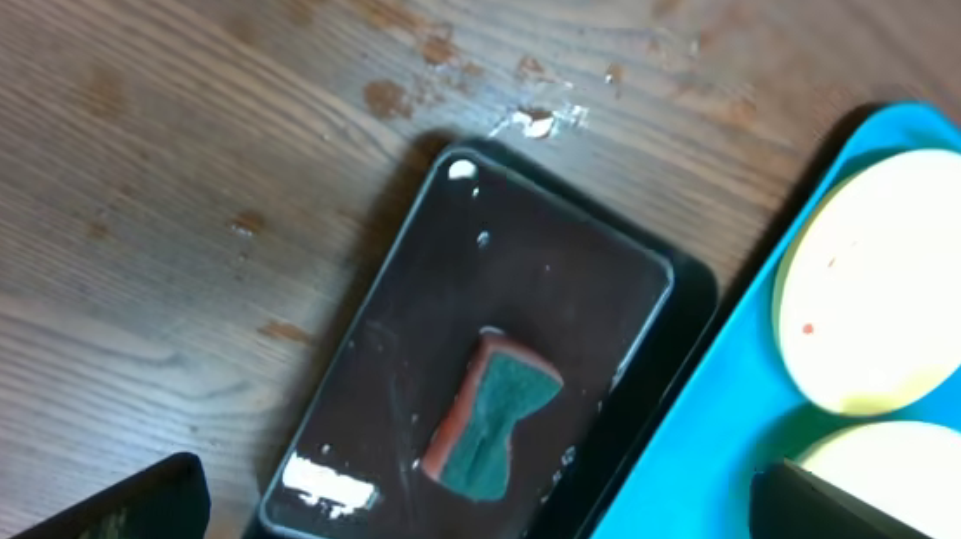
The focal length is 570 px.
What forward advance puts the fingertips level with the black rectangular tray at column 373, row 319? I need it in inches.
8.2 inches
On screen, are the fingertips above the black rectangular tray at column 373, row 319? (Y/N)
N
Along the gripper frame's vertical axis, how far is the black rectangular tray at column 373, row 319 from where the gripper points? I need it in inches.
down by 3.4 inches
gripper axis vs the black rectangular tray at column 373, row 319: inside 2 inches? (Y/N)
N
